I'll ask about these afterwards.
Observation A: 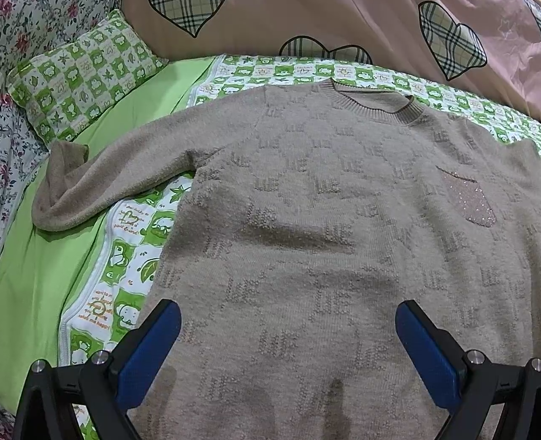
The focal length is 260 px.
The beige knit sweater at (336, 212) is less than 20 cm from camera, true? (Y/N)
N
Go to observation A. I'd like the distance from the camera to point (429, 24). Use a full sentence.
In camera coordinates, point (429, 24) has a depth of 36.8 cm.
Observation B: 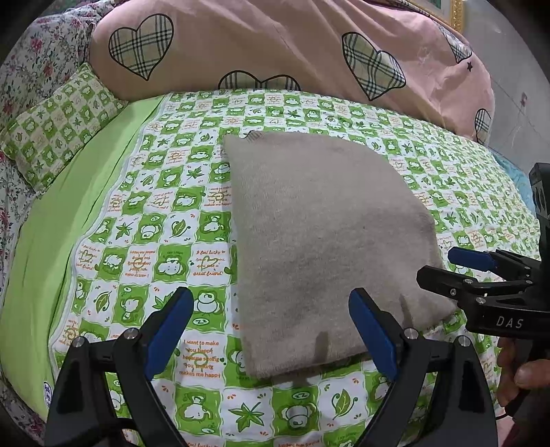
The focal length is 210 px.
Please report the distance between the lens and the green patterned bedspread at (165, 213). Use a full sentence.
The estimated depth of the green patterned bedspread at (165, 213) from the camera is 24.5 cm.
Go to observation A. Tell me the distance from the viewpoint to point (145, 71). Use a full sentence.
Point (145, 71) appears at a camera distance of 48.3 cm.
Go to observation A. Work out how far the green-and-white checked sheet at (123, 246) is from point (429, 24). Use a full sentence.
Measured point to point, the green-and-white checked sheet at (123, 246) and point (429, 24) are 67.3 cm apart.
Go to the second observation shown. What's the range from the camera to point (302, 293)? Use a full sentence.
Along the camera's viewing axis, point (302, 293) is 15.1 cm out.
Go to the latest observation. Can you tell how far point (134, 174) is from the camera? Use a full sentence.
The distance from the camera to point (134, 174) is 28.6 cm.
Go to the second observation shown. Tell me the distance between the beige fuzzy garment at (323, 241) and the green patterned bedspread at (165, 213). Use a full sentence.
The segment joining the beige fuzzy garment at (323, 241) and the green patterned bedspread at (165, 213) has a length of 19.4 cm.
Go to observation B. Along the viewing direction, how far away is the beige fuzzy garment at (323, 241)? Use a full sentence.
The image puts the beige fuzzy garment at (323, 241) at a depth of 16.5 cm.
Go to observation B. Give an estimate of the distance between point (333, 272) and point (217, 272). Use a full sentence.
The distance of point (333, 272) from point (217, 272) is about 11.1 cm.
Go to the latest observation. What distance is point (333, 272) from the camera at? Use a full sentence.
Along the camera's viewing axis, point (333, 272) is 15.8 cm out.
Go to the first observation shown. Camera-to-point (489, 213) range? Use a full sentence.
From where the picture was taken, point (489, 213) is about 24.1 cm away.
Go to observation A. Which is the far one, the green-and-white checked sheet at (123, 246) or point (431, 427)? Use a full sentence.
As for the green-and-white checked sheet at (123, 246) and point (431, 427), the farther away is the green-and-white checked sheet at (123, 246).
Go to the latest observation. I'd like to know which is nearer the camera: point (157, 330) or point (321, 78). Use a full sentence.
Comparing point (157, 330) and point (321, 78), the smaller distance from the camera belongs to point (157, 330).
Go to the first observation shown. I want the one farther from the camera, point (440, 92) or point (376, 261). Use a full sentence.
Between point (440, 92) and point (376, 261), the greater distance from the camera belongs to point (440, 92).
